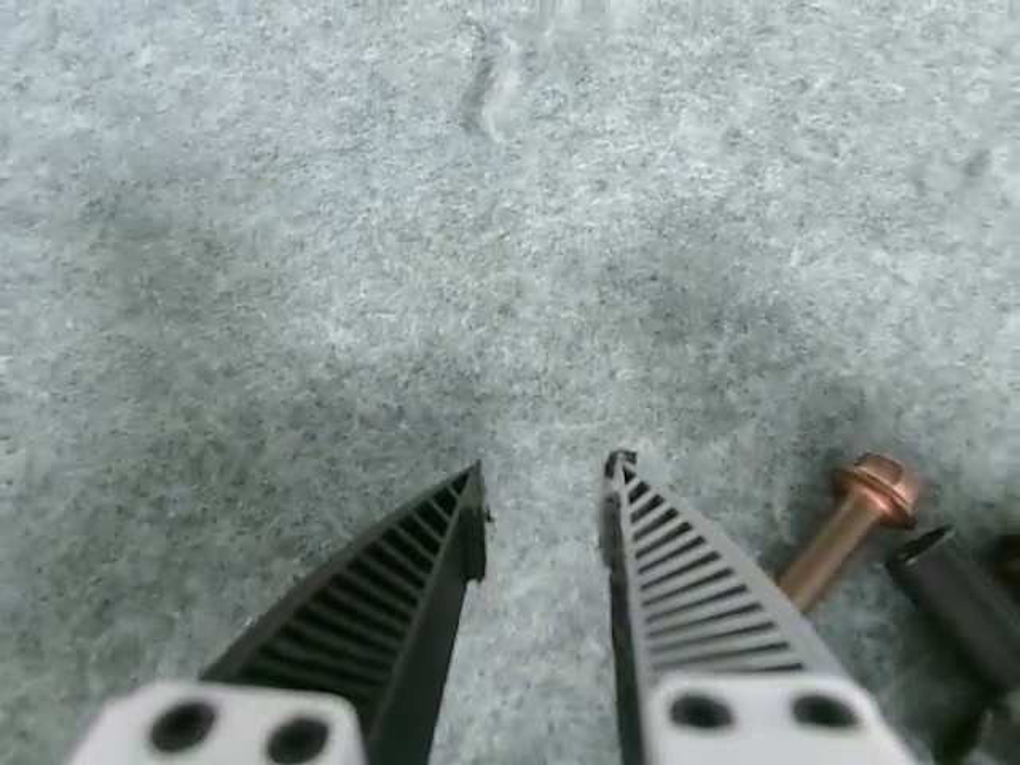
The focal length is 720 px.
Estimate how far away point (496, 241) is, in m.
0.21
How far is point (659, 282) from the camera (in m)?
0.20
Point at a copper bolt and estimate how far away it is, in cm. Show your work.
Position in the image: (877, 486)
Edge pixels: (792, 564), (906, 472)
Size in pixels = sqrt((906 - 792)^2 + (564 - 472)^2) = 146 px
True size ≈ 3.3 cm
Distance from the camera = focal length * true size / size in pixels = 720 * 3.3 / 146 = 16.3 cm
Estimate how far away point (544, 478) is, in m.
0.18
